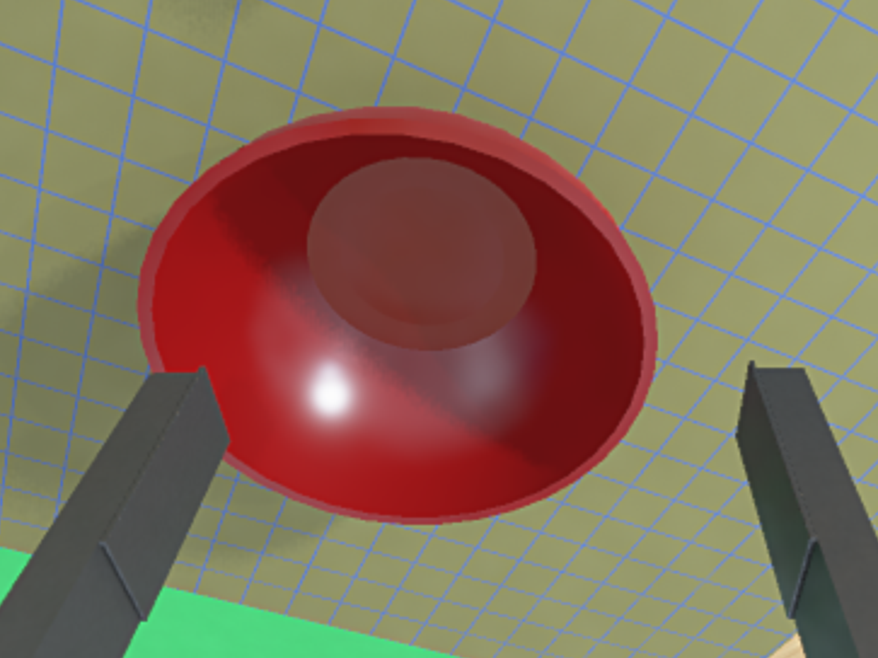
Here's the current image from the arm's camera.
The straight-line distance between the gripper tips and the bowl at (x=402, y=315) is 0.111 meters.
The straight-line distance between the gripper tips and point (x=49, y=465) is 0.213 meters.
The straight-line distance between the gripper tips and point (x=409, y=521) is 0.107 meters.
